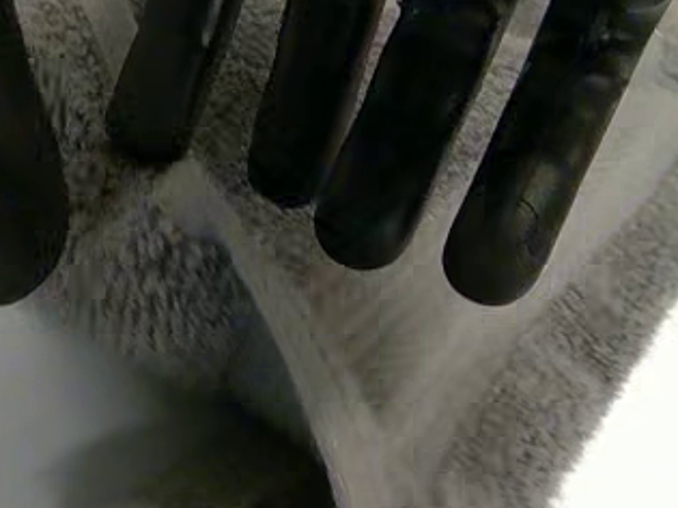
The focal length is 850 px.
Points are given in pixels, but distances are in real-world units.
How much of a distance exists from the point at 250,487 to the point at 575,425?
9.6 cm

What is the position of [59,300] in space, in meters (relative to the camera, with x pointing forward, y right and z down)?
(0.133, -0.045, 0.007)

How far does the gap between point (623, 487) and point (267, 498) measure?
0.12m

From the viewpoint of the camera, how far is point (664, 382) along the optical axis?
262mm

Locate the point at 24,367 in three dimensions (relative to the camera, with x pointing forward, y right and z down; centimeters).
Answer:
(12.4, -4.8, 1.7)

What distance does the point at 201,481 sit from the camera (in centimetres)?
12.8

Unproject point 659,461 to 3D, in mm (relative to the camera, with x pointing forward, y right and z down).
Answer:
(229, 83, 54)

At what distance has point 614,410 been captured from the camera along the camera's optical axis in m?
0.23

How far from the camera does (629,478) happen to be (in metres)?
0.21

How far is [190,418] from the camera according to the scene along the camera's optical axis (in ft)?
0.44

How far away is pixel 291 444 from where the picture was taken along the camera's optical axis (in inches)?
5.60

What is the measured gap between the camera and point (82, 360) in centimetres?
13.0

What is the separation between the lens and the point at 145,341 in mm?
135

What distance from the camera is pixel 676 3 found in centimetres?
61.7
